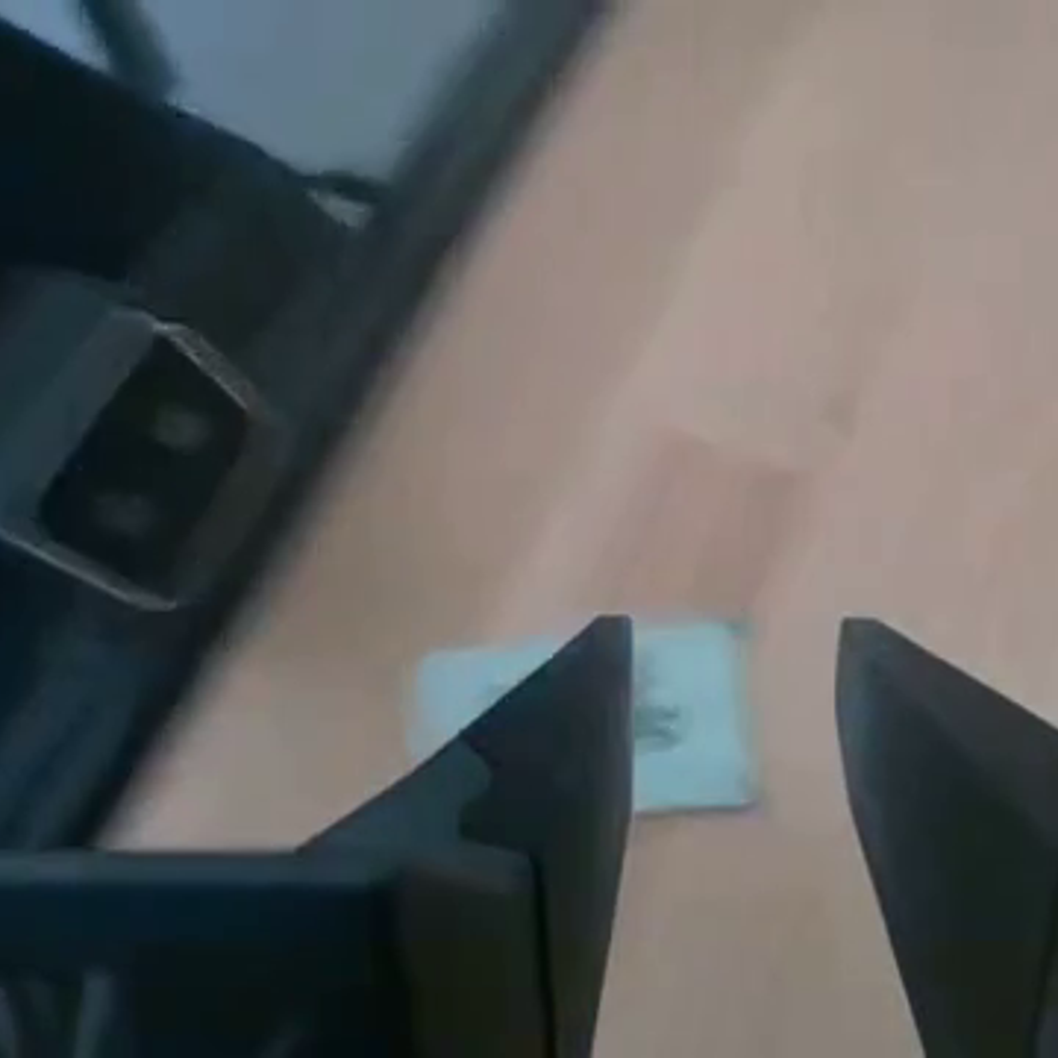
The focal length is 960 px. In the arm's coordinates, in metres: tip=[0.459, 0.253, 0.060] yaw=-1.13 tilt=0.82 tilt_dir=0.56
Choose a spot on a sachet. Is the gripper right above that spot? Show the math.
Sachet: pixel (697, 718)
Going straight down, the gripper lands at: (750, 789)
Error right in the image ≈ -0.009 m
Error up in the image ≈ 0.012 m
Image right, in the arm's axes = (cos(yaw), sin(yaw)) = (cos(-1.13), sin(-1.13)) = (0.427, -0.904)
Image up, in the arm's axes = (-sin(yaw), cos(yaw)) = (0.904, 0.427)
Move = error right · image right + error up · image up = -0.009 · (0.427, -0.904) + 0.012 · (0.904, 0.427) = (0.007, 0.013) m
Target = tip + move = (0.459, 0.253) + (0.007, 0.013) = (0.466, 0.266) m
Length of the move = √(0.007² + 0.013²) = 0.015 m
Lined up (within 0.02 m)? 0.015 < 0.02, so yes
